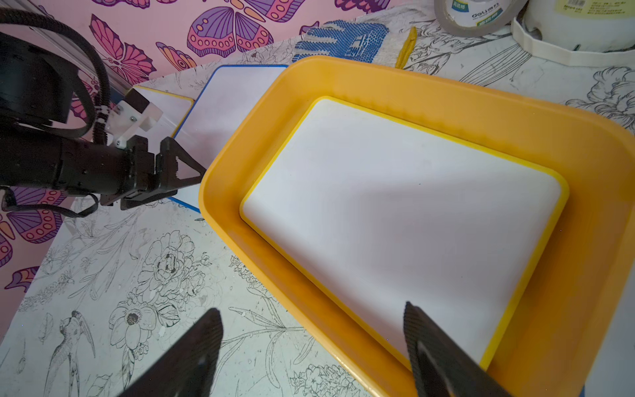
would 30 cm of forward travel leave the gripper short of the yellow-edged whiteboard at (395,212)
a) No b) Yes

a

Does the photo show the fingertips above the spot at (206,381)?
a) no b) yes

b

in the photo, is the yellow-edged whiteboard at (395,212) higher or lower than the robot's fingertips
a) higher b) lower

a

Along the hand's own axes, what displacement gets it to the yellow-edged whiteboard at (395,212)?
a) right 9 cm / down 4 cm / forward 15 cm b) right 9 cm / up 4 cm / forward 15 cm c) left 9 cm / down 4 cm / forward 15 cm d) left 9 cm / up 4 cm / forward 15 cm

a

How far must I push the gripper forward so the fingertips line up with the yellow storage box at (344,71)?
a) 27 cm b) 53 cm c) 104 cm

a

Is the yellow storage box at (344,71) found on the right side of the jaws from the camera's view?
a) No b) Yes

b

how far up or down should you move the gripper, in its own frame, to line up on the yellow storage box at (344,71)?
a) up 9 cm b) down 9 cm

a

